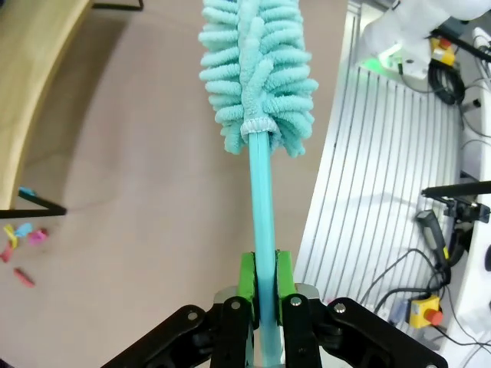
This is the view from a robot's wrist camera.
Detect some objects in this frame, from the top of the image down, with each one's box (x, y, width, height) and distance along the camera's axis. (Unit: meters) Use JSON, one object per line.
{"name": "black cable coil", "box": [428, 59, 38, 46], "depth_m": 0.672}
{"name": "black metal clamp", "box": [421, 181, 70, 42], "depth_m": 0.609}
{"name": "blue toy piece", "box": [15, 223, 19, 15], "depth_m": 0.383}
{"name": "yellow toy piece", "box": [4, 224, 14, 25], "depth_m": 0.376}
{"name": "pink toy piece", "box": [28, 228, 20, 17], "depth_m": 0.384}
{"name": "red toy piece", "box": [14, 268, 21, 20], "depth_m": 0.372}
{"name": "yellow toy piece", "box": [409, 295, 34, 33], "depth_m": 0.566}

